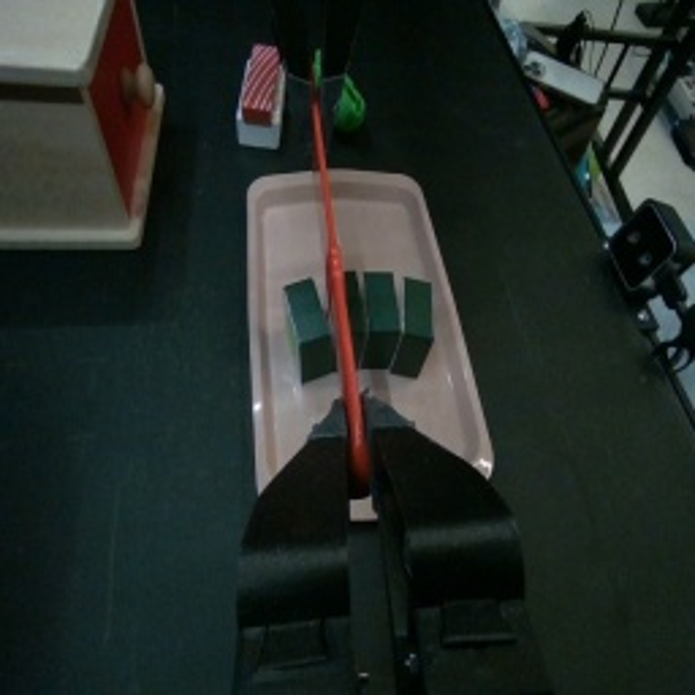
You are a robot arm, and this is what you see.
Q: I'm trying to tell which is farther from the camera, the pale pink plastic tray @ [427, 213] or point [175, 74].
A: Point [175, 74]
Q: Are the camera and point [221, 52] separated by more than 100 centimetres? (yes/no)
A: No
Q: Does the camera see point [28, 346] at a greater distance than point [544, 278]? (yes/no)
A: No
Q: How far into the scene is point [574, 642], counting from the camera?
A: 24.1 centimetres
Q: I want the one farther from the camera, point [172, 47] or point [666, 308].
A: Point [172, 47]
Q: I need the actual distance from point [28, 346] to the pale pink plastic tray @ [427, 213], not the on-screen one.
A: 30.6 centimetres
